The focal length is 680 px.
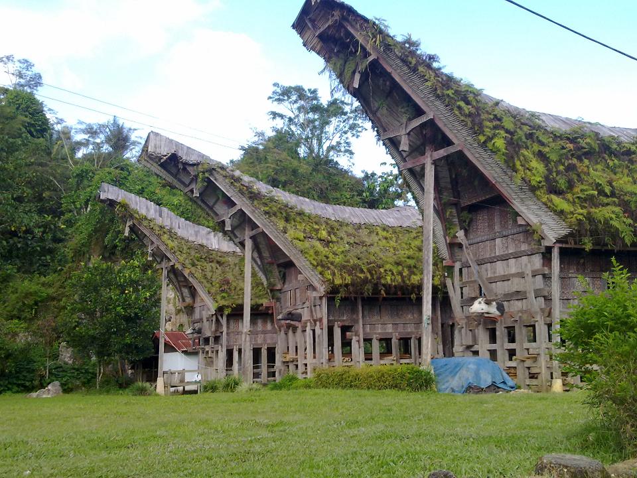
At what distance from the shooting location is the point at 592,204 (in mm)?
15797

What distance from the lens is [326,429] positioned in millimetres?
9438

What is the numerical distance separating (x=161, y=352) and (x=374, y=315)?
8927 mm

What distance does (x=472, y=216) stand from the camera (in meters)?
18.6

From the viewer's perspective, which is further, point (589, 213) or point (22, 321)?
point (22, 321)

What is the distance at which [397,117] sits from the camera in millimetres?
17734

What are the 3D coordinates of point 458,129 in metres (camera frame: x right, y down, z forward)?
(3.36, -2.64, 16.31)

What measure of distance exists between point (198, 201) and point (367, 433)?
51.3 ft

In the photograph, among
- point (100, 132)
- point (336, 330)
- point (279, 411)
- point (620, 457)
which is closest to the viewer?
point (620, 457)

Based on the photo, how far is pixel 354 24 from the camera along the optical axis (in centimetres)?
1661

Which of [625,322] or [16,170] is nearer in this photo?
[625,322]

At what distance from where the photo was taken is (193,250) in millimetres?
27016

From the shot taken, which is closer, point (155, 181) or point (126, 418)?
point (126, 418)

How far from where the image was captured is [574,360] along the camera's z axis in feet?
24.6

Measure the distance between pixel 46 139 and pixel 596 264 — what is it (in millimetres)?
41525

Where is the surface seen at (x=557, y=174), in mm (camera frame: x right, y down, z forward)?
(5751, -1539, 16297)

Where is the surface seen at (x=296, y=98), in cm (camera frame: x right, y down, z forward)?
(-154, -973, 4700)

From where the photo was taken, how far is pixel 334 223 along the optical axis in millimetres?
23375

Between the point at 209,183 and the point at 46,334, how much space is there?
44.0 ft

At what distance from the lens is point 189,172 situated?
22219mm

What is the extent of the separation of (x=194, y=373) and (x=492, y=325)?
1523 centimetres

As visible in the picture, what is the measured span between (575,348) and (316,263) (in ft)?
41.9

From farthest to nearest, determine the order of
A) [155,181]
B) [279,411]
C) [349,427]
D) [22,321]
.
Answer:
[155,181] > [22,321] > [279,411] > [349,427]
